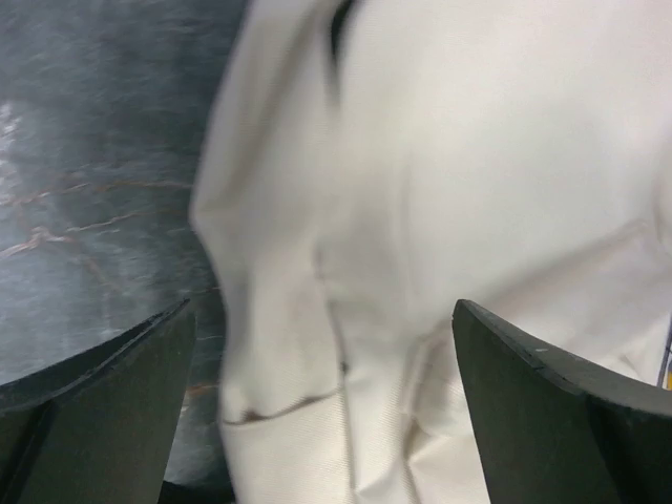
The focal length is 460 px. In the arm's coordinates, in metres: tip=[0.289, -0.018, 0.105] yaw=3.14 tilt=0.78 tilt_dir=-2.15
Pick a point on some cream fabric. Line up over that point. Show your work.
Cream fabric: at (458, 167)
Spot straight below the gripper: (283, 281)
Gap right in the picture: about 0.087 m
Gap up in the picture: about 0.041 m
Picture right, in the arm's axes = (cos(yaw), sin(yaw)) = (cos(3.14), sin(3.14)) = (-1.000, 0.002)
Picture up, in the arm's axes = (-sin(yaw), cos(yaw)) = (-0.002, -1.000)
Move = gap right * picture right + gap up * picture up = 0.087 * (-1.000, 0.002) + 0.041 * (-0.002, -1.000) = (-0.087, -0.041) m
Goal = tip + move = (0.289, -0.018) + (-0.087, -0.041) = (0.202, -0.059) m
Distance to move = sqrt((-0.087)^2 + (-0.041)^2) = 0.096 m
Lined up to begin with (within 0.02 m)? 0.096 >= 0.02, so no
